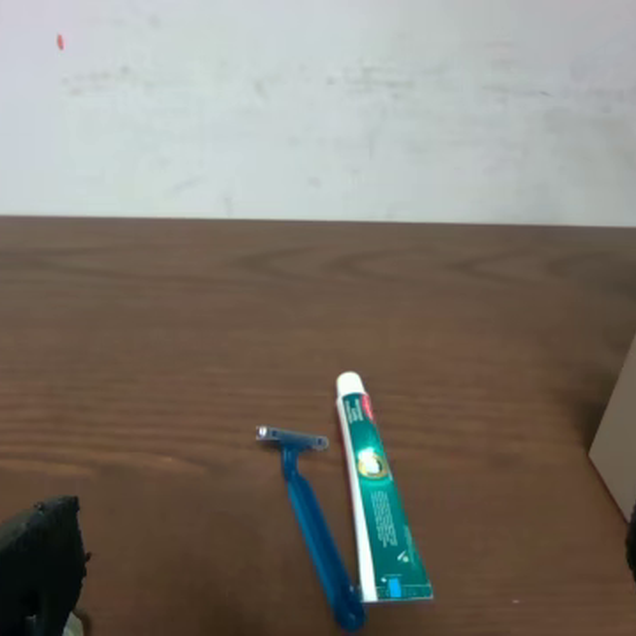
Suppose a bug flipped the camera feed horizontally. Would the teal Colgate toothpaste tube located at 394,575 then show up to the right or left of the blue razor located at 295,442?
left

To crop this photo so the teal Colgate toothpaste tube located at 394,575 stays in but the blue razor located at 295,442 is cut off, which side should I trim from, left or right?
left

